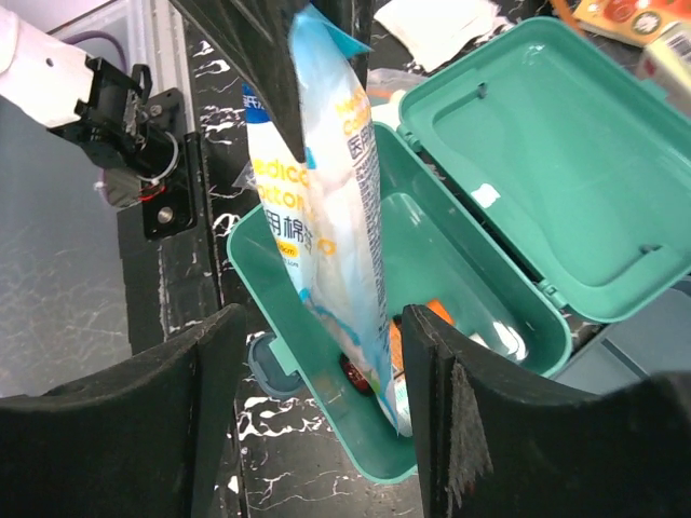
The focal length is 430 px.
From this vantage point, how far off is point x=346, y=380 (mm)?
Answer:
~352 mm
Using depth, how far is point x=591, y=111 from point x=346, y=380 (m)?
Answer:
~0.286 m
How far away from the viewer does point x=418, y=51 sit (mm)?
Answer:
~452 mm
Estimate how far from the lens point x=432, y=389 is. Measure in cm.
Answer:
~10.0 cm
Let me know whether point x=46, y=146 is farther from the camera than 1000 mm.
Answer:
no
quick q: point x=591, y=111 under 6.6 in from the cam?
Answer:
no
